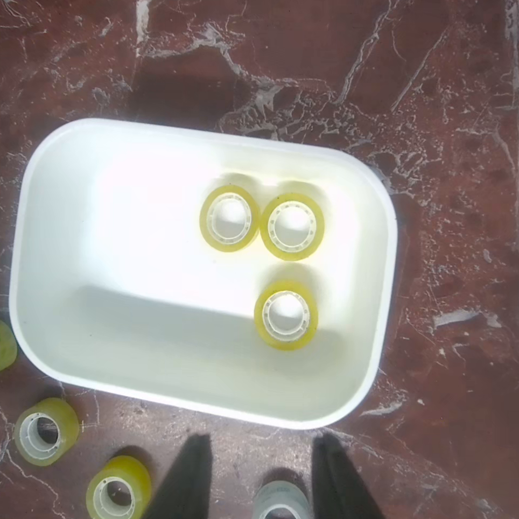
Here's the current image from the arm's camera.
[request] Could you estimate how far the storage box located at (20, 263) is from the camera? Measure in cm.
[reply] 24.3 cm.
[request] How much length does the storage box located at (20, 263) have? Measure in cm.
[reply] 24.6 cm.
